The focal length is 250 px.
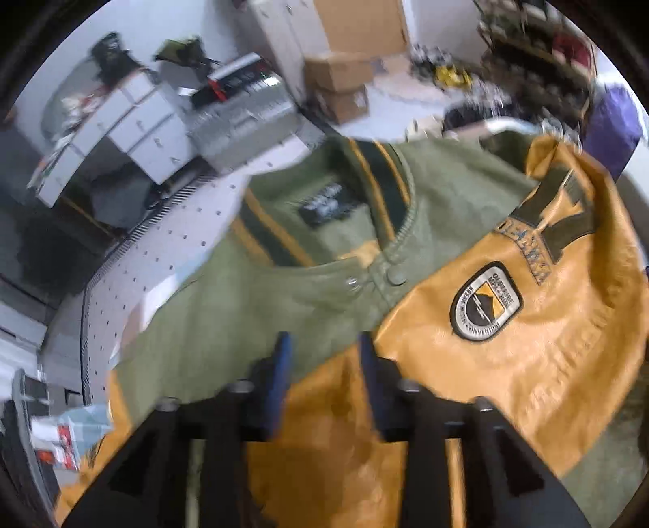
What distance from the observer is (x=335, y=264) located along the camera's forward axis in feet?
0.656

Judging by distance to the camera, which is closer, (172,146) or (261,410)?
(261,410)

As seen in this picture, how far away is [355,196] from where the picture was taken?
0.223 m

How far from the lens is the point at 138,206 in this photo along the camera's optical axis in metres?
1.195

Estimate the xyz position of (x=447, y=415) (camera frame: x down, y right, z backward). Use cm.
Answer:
(4.5, 3.9, -6.5)

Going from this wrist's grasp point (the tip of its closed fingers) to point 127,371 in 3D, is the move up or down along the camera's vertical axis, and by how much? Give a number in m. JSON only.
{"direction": "down", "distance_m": 0.065}

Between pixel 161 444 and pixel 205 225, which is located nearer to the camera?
pixel 161 444

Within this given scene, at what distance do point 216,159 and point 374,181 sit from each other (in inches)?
42.42

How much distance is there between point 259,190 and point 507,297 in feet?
0.802

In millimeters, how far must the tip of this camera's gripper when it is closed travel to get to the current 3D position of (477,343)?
102

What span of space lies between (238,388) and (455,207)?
0.661 feet

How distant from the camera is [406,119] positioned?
0.955 metres

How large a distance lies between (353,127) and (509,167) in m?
1.036

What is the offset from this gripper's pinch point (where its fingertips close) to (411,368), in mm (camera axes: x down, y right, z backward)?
(25, 55, -18)

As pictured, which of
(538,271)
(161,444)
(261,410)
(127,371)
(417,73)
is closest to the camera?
(161,444)

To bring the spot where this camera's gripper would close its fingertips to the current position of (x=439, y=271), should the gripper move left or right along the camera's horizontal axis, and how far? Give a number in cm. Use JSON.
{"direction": "right", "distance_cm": 8.1}

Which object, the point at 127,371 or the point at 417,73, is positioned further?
the point at 417,73

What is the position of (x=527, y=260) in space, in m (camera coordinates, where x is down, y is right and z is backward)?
(-0.012, 0.150, -0.141)

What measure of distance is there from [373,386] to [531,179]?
23.6 centimetres

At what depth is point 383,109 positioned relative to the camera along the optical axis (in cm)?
104.0

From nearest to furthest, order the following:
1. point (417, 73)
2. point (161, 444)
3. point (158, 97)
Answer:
point (161, 444)
point (158, 97)
point (417, 73)

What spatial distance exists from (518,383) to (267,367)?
165 mm

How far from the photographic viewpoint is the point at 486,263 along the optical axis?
15.5 cm

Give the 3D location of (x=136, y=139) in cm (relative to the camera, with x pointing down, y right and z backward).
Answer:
(-71.3, -98.8, -86.9)

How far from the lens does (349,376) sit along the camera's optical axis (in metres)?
0.150

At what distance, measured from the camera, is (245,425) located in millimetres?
65

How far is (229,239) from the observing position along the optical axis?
22.7cm
